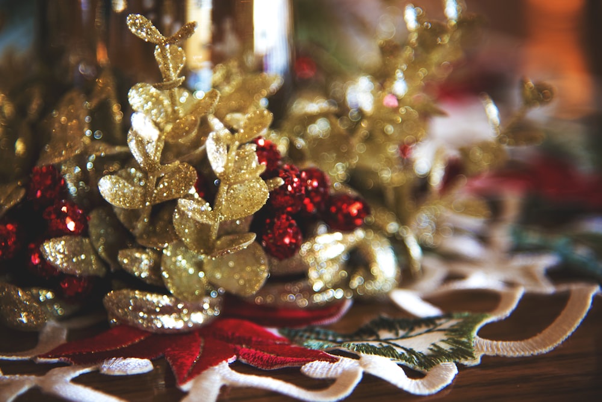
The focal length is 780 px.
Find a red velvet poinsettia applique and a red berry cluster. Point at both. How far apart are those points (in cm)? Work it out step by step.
Red velvet poinsettia applique: at (190, 347), depth ≈ 20.7 cm
Red berry cluster: at (300, 204), depth ≈ 21.1 cm
Gap across the image ≈ 4.8 cm
Depth gap = 21.1 - 20.7 = 0.4 cm
Total distance = sqrt(gap across the image^2 + depth gap^2) = sqrt(4.8^2 + 0.4^2) = 4.8 cm
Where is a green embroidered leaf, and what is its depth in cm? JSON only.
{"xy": [401, 338], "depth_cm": 21.6}
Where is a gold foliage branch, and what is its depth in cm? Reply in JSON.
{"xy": [165, 179], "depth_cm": 20.5}
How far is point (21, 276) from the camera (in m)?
0.219
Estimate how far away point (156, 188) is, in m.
0.205
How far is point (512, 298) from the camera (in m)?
0.238
